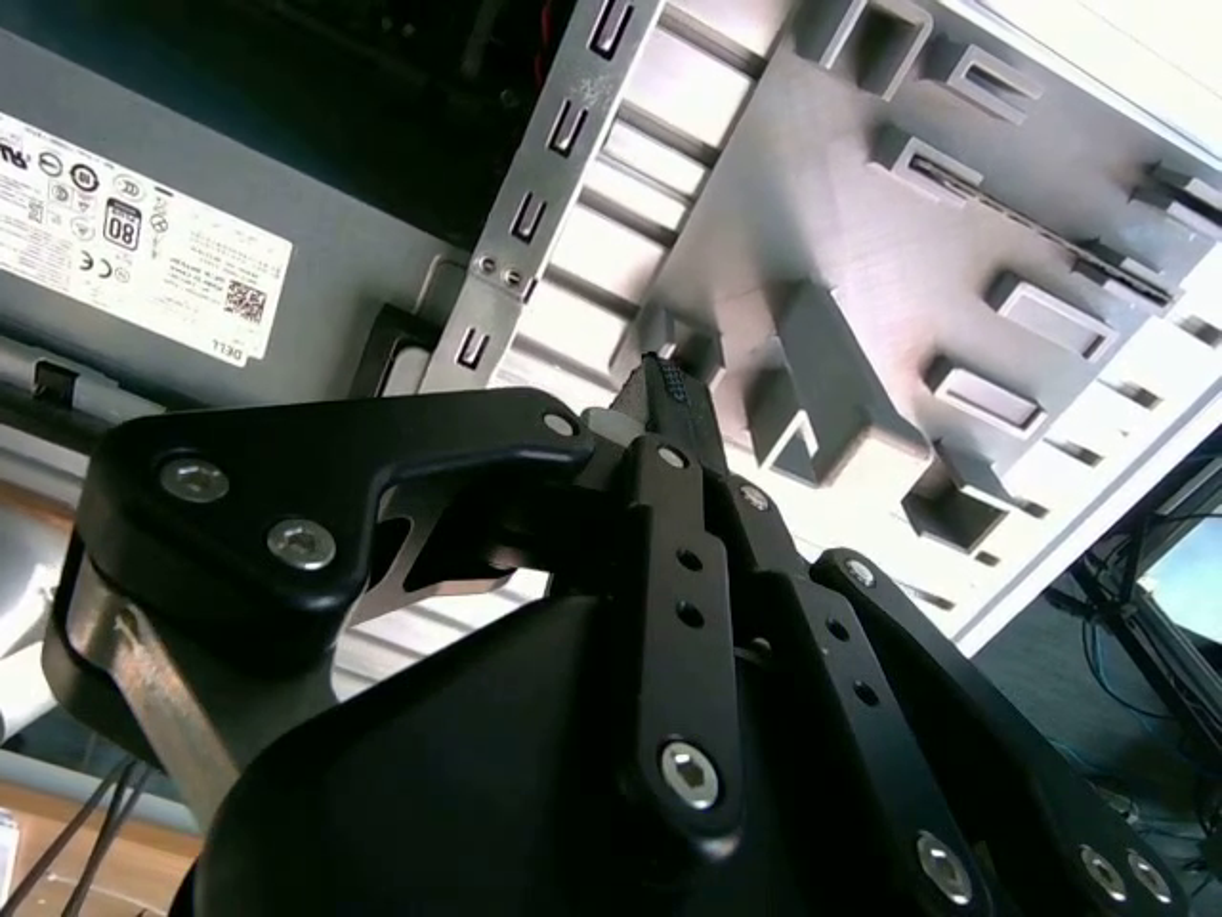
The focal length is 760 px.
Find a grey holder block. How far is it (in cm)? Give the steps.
Position in the image: (969, 71)
Edge pixels: (933, 51), (1030, 107)
Apparent span = √((1030 − 933)² + (107 − 51)²) = 112 px
Actual span ≈ 4.4 cm
Distance = focal length × actual span / apparent span = 760 × 4.4 / 112 = 29.9 cm
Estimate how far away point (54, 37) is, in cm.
18.1
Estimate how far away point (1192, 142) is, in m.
0.318
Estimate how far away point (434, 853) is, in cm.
5.7
